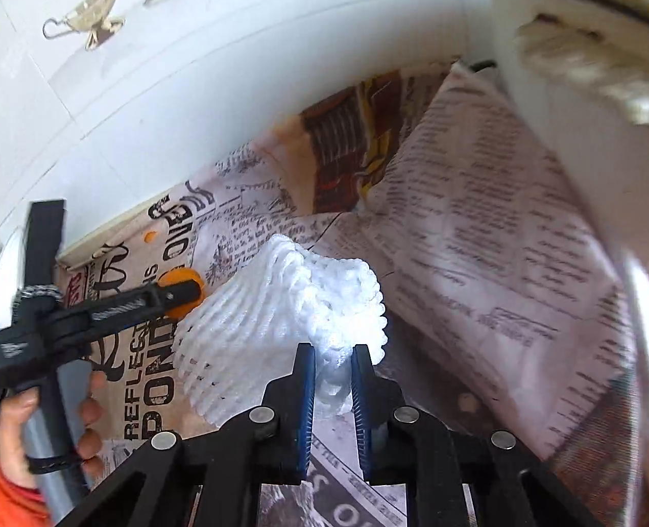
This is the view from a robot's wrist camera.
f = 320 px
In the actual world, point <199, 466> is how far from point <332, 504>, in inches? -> approximately 5.6 in
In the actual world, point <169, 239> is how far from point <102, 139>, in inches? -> approximately 6.3 in
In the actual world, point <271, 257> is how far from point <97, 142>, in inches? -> approximately 12.6 in
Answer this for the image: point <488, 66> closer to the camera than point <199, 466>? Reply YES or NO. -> NO
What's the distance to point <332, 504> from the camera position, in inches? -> approximately 6.0 in
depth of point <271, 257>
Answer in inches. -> approximately 5.9 in
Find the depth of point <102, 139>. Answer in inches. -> approximately 11.2 in
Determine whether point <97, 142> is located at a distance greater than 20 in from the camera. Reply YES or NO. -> NO
